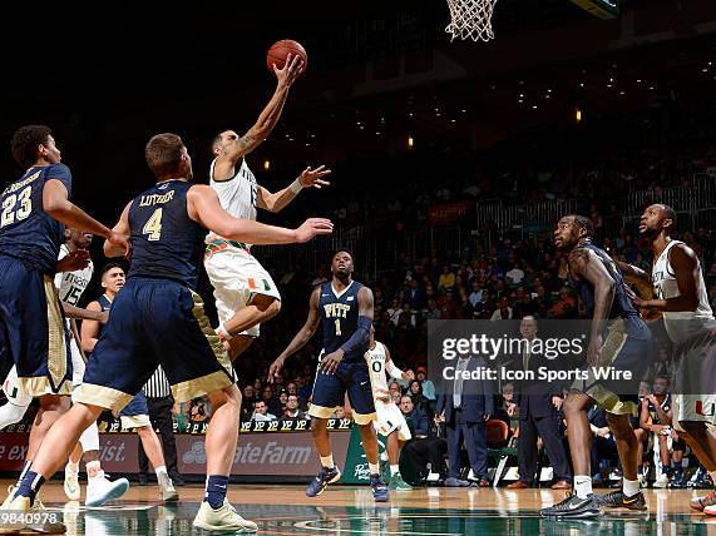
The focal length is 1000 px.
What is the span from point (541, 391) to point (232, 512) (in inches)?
323

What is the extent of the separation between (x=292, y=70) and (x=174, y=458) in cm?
764

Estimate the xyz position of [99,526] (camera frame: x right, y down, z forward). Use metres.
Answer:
(-1.56, 1.57, 6.04)

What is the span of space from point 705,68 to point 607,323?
17.3m

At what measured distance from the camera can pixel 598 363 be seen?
294 inches

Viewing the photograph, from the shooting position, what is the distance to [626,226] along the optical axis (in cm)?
2114

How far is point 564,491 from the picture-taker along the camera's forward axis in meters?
12.0

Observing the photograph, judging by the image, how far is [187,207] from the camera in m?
5.55

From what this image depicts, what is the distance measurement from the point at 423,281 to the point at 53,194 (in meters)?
16.4

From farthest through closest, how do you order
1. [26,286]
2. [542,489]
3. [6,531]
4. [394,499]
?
1. [542,489]
2. [394,499]
3. [26,286]
4. [6,531]

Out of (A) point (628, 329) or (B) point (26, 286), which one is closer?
(B) point (26, 286)

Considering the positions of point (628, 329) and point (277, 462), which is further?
point (277, 462)

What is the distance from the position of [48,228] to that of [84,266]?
1.18ft

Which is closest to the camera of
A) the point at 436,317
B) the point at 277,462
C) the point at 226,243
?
the point at 226,243

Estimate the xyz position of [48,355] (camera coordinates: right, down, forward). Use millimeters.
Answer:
(-1944, 547, 6263)

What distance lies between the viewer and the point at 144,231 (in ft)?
18.3

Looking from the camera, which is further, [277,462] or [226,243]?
[277,462]

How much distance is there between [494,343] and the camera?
1634cm

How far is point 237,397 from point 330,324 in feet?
15.2

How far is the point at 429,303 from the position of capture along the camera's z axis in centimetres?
2105

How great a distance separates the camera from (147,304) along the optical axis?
5329 millimetres

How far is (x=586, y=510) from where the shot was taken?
730 centimetres

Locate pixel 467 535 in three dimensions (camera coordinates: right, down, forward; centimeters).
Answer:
(63, 153, 572)
